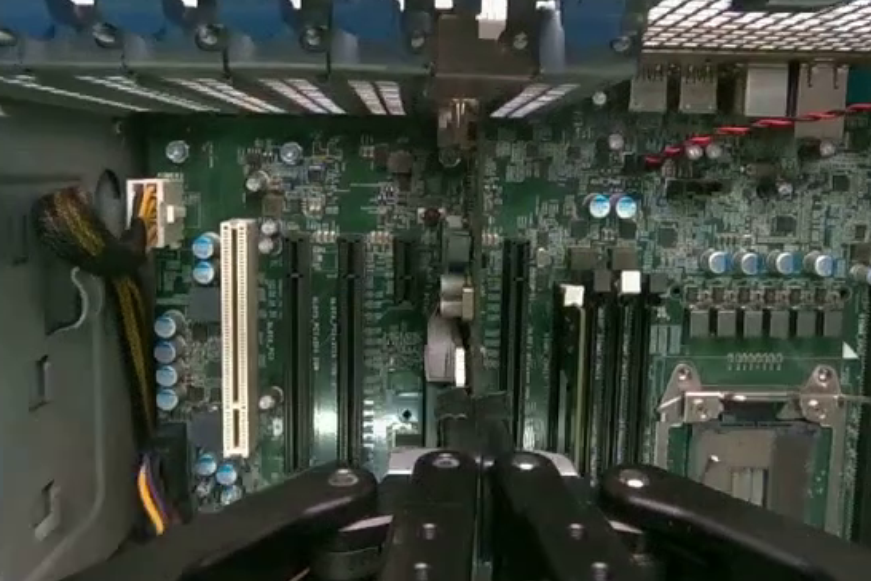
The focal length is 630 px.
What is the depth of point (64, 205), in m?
0.166
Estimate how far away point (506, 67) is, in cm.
12.5
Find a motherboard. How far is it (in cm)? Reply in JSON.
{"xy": [654, 308], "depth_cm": 23.7}
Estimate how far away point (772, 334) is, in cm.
23.3
